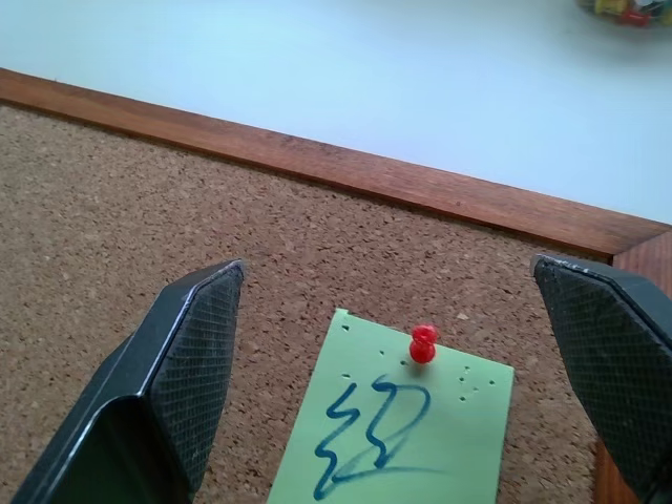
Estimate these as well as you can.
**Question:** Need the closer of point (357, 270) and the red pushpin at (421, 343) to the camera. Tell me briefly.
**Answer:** Pretty sure it's the red pushpin at (421, 343).

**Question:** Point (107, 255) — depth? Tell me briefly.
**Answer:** Close to 143 mm.

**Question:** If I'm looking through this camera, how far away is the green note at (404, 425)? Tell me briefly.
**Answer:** It's 109 mm away.

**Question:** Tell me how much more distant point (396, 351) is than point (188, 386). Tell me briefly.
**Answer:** That's about 51 mm.

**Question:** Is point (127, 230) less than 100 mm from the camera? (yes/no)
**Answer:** No.

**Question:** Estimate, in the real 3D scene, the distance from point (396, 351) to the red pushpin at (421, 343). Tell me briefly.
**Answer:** About 11 mm apart.

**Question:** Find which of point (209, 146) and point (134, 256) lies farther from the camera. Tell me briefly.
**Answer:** That's point (209, 146).

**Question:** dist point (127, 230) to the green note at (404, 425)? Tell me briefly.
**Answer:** Roughly 115 mm.

